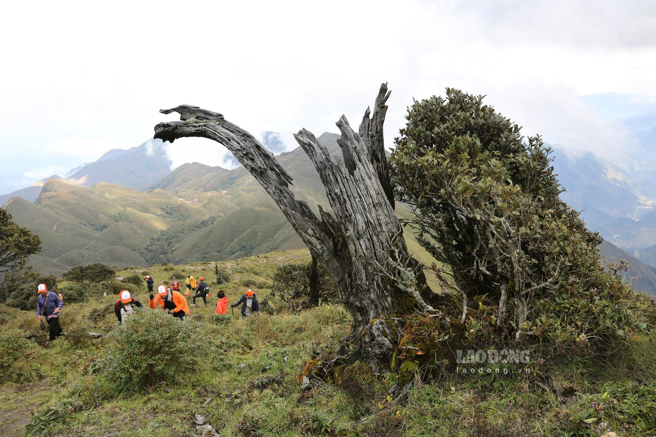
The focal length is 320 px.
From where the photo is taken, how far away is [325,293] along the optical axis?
59.2 feet

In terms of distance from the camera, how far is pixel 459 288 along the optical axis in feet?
20.4

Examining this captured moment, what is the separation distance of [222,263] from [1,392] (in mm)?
40521

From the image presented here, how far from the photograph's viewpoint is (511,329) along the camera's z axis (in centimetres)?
522

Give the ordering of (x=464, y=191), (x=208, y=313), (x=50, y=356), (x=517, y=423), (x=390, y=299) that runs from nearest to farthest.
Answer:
(x=517, y=423) < (x=464, y=191) < (x=390, y=299) < (x=50, y=356) < (x=208, y=313)

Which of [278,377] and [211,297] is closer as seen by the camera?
[278,377]

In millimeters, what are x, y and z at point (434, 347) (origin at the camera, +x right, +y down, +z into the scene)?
(1802, 2184, 5483)

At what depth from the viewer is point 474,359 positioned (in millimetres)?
5120

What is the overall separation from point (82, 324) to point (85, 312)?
3.73 metres

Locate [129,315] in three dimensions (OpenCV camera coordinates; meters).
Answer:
(-4.66, 2.27, 7.61)

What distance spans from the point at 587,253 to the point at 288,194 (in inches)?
230

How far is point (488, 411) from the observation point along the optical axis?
4328mm

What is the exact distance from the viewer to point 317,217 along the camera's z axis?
780 centimetres

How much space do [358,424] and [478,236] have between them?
3.70 meters

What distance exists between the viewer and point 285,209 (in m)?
7.70

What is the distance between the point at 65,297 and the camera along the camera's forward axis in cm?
2043

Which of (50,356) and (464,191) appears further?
(50,356)

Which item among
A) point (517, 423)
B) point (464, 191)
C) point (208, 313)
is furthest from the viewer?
point (208, 313)

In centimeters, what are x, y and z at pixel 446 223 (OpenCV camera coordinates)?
(261, 10, 713)

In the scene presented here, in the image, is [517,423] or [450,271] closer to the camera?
[517,423]

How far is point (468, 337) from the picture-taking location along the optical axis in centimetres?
521

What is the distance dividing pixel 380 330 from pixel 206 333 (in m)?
6.92

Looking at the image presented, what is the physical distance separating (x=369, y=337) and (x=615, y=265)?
13.9ft
